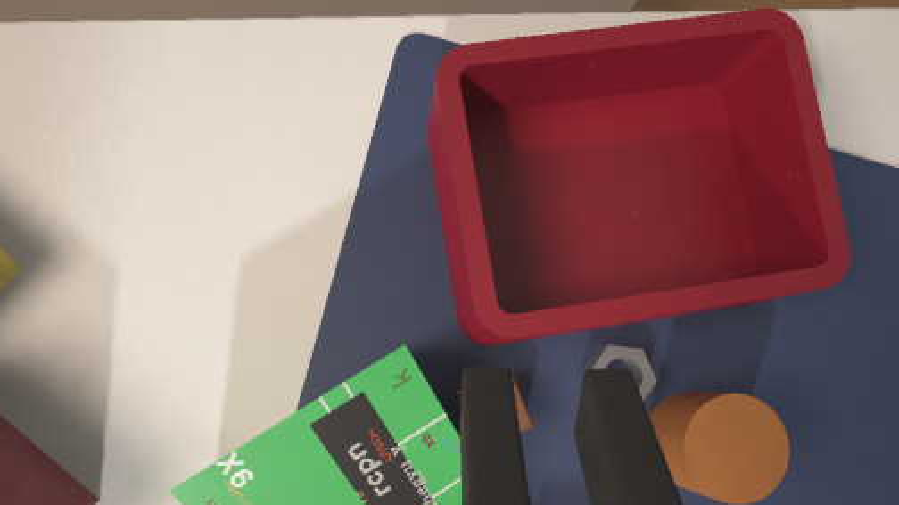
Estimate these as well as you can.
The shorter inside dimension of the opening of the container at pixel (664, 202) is 0.093 metres.
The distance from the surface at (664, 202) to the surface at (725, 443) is 0.108 metres.
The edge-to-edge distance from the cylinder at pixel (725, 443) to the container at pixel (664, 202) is 0.034 metres.
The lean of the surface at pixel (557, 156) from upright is 90 deg.
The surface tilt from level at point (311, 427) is 26 deg.
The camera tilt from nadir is 12 deg.
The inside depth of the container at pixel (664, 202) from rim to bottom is 0.049 metres.
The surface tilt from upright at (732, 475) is 90 deg.
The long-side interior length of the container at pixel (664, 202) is 0.127 metres.
